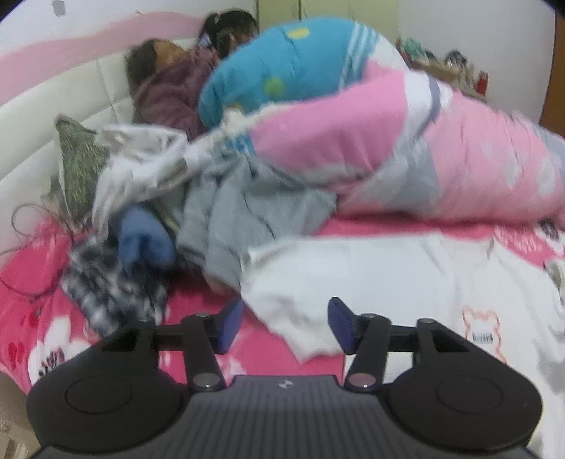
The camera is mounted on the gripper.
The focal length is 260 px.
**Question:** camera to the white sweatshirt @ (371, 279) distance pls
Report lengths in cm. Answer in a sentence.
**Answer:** The white sweatshirt @ (371, 279) is at a depth of 45.0 cm.

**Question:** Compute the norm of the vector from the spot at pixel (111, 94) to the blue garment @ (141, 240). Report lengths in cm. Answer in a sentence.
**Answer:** Measured point to point, the spot at pixel (111, 94) and the blue garment @ (141, 240) are 67.9 cm apart.

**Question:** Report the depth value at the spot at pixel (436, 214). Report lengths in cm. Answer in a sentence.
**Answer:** Measured from the camera, the spot at pixel (436, 214) is 52.7 cm away.

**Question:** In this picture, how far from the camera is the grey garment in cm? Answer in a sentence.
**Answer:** The distance between the camera and the grey garment comes out to 43.9 cm.

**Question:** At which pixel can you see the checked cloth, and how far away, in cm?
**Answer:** (106, 286), 35.8 cm

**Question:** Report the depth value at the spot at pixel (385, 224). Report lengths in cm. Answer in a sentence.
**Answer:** From where the picture was taken, the spot at pixel (385, 224) is about 55.3 cm away.

